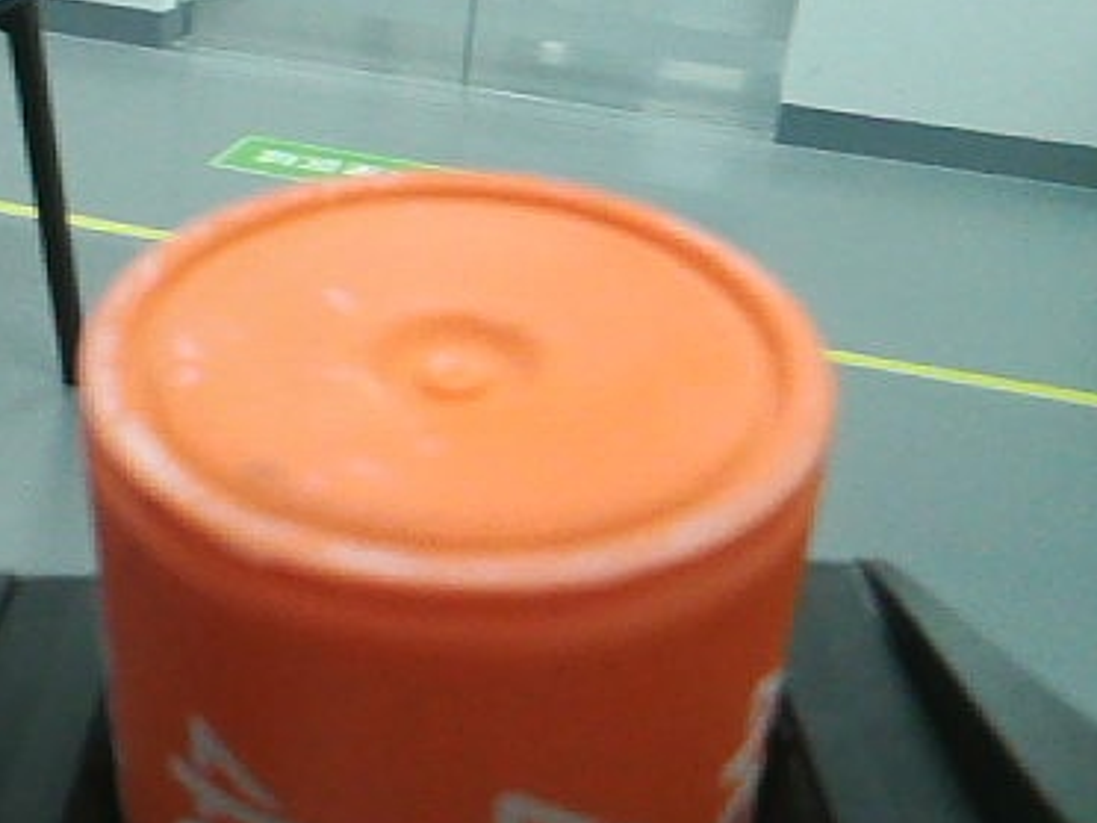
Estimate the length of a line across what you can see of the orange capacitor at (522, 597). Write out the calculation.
Real size ≈ 3.8 cm
Endpoints: (104, 597), (797, 597)
Apparent size = 797 − 104 = 693 px
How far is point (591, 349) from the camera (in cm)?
8.5
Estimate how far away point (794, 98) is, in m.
3.86
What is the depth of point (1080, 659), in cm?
187.5
